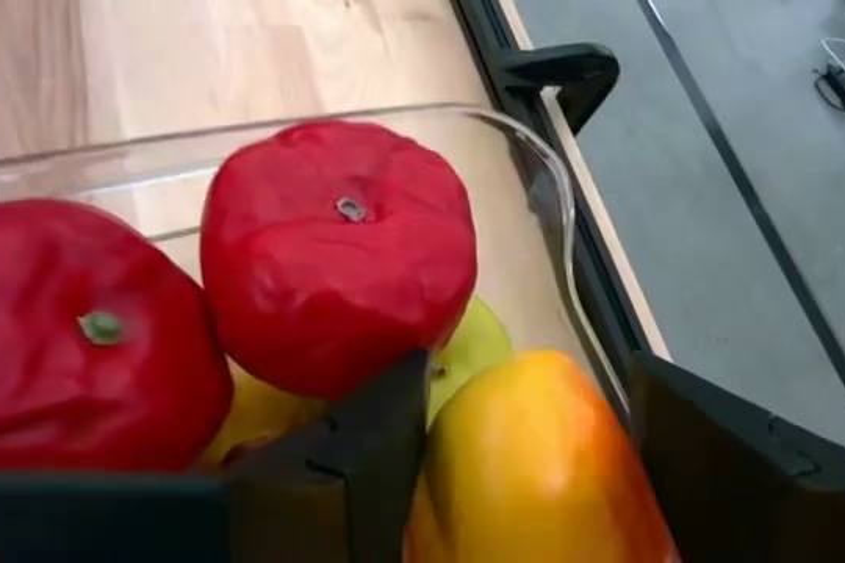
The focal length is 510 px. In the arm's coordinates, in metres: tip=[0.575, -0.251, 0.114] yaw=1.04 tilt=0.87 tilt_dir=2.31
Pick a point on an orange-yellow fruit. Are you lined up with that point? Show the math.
Orange-yellow fruit: pixel (528, 460)
Spot straight below the gripper: (530, 371)
Offset right in the picture: about -0.008 m
Offset up in the picture: about -0.020 m
Picture right, in the arm's axes = (cos(yaw), sin(yaw)) = (cos(1.04), sin(1.04)) = (0.506, 0.862)
Picture up, in the arm's axes = (-sin(yaw), cos(yaw)) = (-0.862, 0.506)
Move = offset right * picture right + offset up * picture up = -0.008 * (0.506, 0.862) + (-0.020) * (-0.862, 0.506) = (0.013, -0.017) m
Target = tip + move = (0.575, -0.251) + (0.013, -0.017) = (0.588, -0.268) m
Length of the move = sqrt(0.013^2 + (-0.017)^2) = 0.021 m
Lined up (within 0.02 m)? 0.021 >= 0.02, so no
